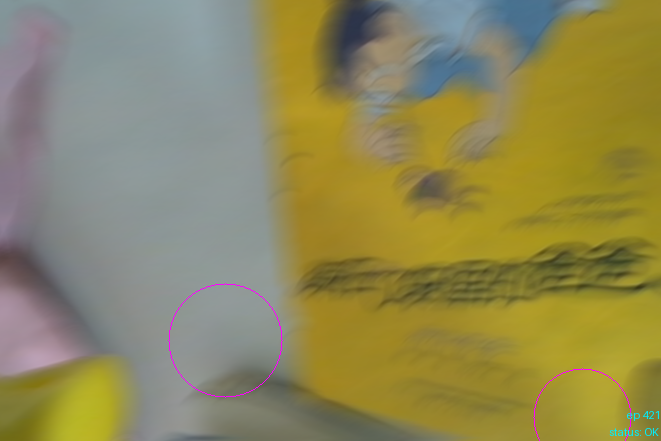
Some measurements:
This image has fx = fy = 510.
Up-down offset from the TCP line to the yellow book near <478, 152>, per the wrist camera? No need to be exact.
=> 13 mm up
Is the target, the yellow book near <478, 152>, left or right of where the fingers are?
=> right
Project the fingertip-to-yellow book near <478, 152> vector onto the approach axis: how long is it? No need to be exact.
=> 85 mm
